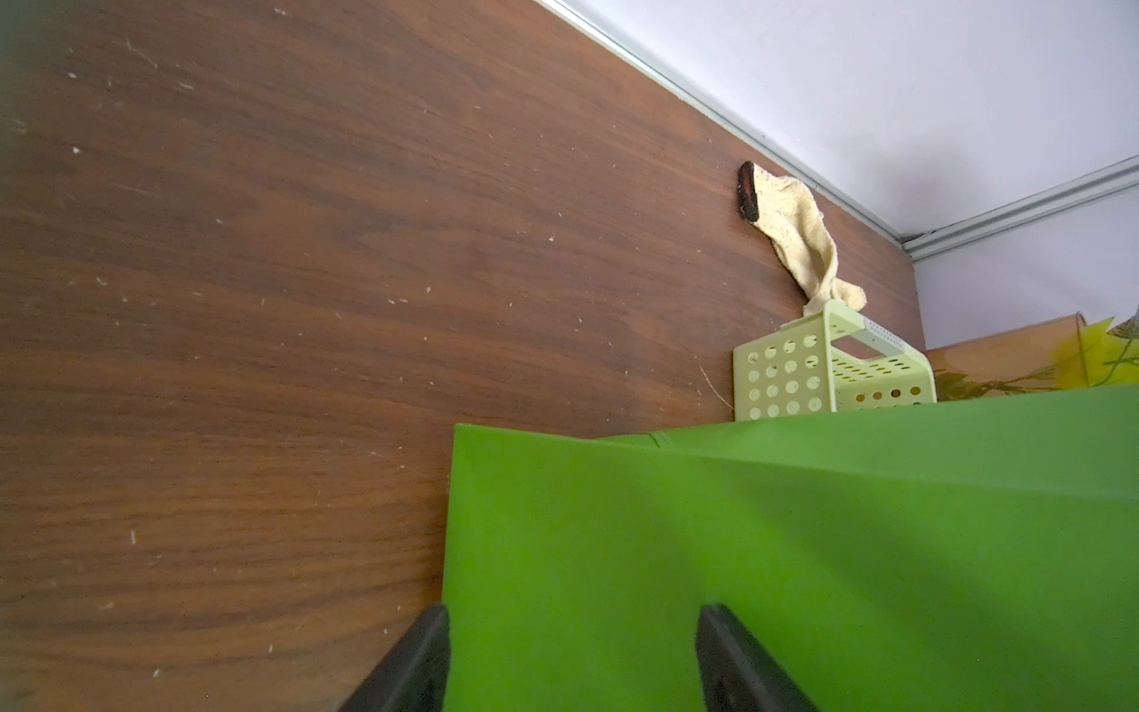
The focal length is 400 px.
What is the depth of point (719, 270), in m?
0.368
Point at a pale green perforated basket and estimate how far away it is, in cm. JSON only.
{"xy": [801, 370], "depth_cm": 29.7}
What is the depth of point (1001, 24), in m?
0.347
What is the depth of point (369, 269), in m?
0.202
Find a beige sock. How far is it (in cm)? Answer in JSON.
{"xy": [796, 234], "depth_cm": 42.8}
